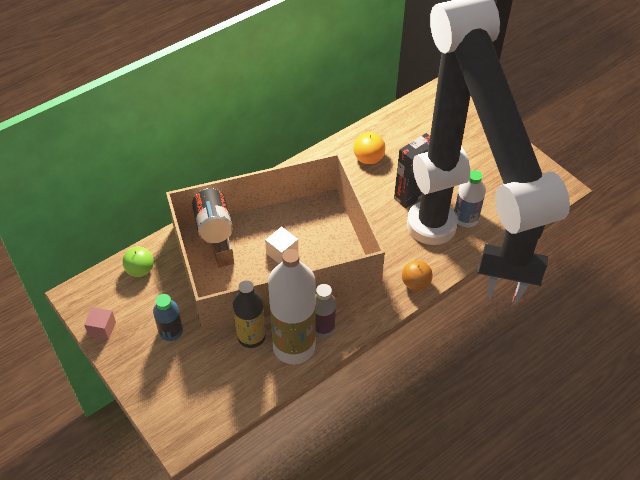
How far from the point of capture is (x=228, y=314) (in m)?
1.741

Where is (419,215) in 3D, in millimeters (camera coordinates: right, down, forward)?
(225, -55, 1902)

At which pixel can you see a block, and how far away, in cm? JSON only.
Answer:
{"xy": [100, 323], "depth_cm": 172.3}

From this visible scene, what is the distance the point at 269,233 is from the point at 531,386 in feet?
3.919

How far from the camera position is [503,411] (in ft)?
8.612

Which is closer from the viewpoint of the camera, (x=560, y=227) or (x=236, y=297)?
(x=236, y=297)

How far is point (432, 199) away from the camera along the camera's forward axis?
5.978 feet

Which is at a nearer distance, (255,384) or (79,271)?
(255,384)

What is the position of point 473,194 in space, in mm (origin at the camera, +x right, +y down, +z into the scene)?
(339, -101, 1859)

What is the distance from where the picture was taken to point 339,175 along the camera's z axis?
6.376ft

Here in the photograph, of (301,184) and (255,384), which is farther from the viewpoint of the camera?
(301,184)

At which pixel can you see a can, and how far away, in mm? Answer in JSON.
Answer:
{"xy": [212, 216], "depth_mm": 1768}

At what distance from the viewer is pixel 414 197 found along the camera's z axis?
1.969m

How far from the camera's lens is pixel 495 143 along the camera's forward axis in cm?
144.3

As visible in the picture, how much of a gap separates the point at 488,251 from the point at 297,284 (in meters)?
0.360

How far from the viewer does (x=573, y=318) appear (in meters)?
2.839

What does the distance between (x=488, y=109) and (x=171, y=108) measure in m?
0.830

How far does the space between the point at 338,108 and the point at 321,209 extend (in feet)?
1.706

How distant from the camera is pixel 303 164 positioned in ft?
6.250
